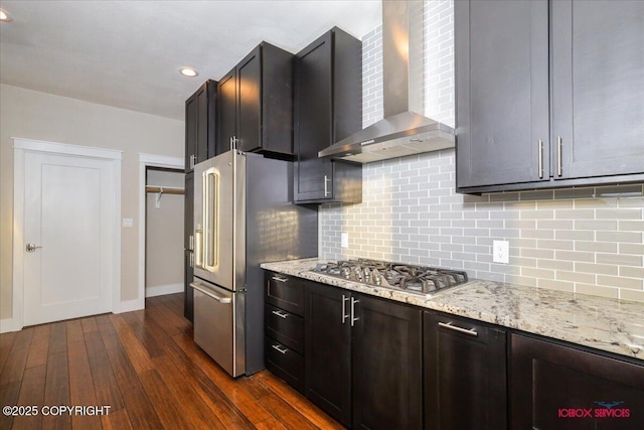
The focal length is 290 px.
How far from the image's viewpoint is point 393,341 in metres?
1.49

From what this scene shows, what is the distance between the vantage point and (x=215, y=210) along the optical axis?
8.39 ft

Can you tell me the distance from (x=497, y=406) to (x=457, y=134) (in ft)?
4.23

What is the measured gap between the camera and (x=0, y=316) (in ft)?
11.2

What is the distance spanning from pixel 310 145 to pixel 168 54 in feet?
5.71

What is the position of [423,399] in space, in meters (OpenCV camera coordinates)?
(0.47, 0.86, 1.37)

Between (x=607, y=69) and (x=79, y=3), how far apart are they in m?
3.22

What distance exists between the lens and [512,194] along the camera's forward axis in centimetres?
169

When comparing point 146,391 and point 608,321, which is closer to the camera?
point 608,321

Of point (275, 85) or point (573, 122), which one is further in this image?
point (275, 85)

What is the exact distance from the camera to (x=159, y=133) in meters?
4.57

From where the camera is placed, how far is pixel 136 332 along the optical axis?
3393mm

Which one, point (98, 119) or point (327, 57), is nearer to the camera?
point (327, 57)

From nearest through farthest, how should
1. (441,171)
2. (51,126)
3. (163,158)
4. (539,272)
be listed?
(539,272)
(441,171)
(51,126)
(163,158)

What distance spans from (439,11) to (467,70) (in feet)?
2.47

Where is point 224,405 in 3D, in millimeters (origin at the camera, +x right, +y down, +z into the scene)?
(-672, 1317, 2043)

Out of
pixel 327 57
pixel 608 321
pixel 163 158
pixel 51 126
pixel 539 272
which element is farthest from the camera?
pixel 163 158

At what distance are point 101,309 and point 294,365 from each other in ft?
11.3

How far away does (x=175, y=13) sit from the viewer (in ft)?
7.50

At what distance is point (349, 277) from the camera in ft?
5.91

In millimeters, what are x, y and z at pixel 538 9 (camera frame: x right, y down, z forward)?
(991, -938, 1349)

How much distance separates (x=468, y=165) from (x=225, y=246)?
73.5 inches

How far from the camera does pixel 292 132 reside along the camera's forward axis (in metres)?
2.66
